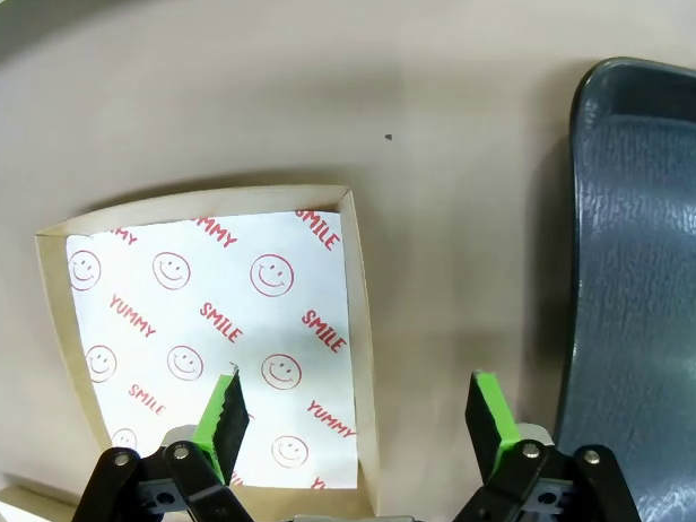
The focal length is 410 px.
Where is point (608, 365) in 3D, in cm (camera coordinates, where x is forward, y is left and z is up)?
(16.1, -12.2, -4.8)

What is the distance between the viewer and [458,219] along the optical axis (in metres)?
0.156

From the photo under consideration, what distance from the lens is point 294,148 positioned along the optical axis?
153 millimetres

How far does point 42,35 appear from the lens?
0.143m

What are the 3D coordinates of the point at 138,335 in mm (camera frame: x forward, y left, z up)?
(175, 99, -35)

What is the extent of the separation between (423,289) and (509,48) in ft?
0.343

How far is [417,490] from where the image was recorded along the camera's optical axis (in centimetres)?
18.8

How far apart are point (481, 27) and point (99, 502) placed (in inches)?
7.65

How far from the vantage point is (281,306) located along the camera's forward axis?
167mm

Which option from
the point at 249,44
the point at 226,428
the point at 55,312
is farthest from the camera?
the point at 55,312

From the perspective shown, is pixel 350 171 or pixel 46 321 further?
pixel 46 321

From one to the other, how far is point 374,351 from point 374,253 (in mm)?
42

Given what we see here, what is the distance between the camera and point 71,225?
157 mm

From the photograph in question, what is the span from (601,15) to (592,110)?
5.4 cm

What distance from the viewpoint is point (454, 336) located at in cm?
16.7

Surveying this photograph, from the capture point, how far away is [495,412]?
0.345ft

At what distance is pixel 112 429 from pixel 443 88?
237 mm

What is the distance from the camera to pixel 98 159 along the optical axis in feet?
0.514

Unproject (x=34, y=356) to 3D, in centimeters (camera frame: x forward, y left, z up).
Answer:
(18.4, 18.2, -5.4)

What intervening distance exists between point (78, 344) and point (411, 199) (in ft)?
0.578

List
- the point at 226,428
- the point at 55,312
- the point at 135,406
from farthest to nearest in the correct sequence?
1. the point at 135,406
2. the point at 55,312
3. the point at 226,428

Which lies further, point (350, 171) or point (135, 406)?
point (135, 406)

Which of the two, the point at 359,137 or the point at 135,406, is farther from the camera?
the point at 135,406
